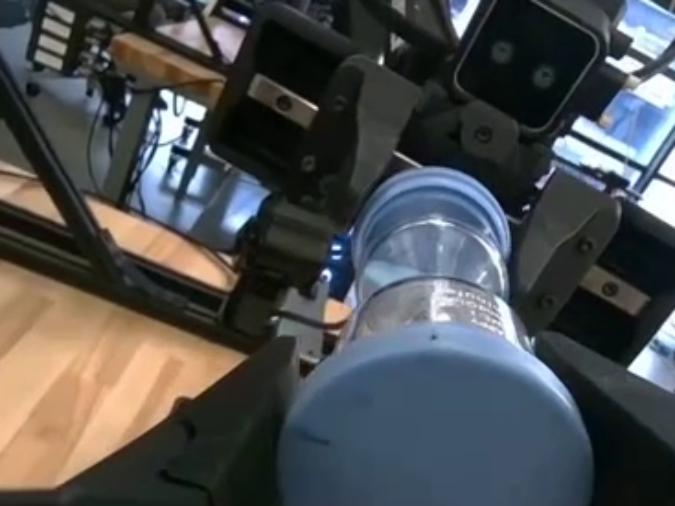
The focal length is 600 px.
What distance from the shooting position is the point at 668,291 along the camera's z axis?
208 millimetres

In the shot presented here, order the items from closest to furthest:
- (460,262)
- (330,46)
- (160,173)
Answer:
(460,262) < (330,46) < (160,173)

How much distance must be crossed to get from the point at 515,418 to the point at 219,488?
3.8 centimetres

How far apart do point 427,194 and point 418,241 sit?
2.4 cm

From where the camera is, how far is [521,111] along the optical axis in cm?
22.8

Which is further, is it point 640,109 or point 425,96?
point 640,109

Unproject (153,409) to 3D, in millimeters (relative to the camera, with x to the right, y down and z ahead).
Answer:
(-154, 132, 510)

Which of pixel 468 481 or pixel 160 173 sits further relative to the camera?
pixel 160 173

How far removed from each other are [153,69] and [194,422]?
5.109 ft

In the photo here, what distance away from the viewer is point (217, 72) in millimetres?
1578

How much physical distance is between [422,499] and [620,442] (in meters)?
0.027

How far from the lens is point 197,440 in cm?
6.8

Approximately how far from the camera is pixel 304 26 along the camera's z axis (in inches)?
8.44

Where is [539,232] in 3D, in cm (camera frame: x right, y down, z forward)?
(6.1, -0.6, 17.8)

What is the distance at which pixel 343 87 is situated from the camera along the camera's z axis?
0.664ft

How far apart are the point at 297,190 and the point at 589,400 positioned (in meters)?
0.153

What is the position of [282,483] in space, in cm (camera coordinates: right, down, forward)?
(-0.8, 3.2, 8.3)

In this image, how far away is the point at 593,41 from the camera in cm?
20.8

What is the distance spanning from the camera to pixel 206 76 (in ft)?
5.000

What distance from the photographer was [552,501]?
0.079 metres

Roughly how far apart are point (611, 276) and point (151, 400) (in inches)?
16.37

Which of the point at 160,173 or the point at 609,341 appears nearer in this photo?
the point at 609,341

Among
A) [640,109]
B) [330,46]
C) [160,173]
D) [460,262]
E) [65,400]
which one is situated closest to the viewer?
[460,262]
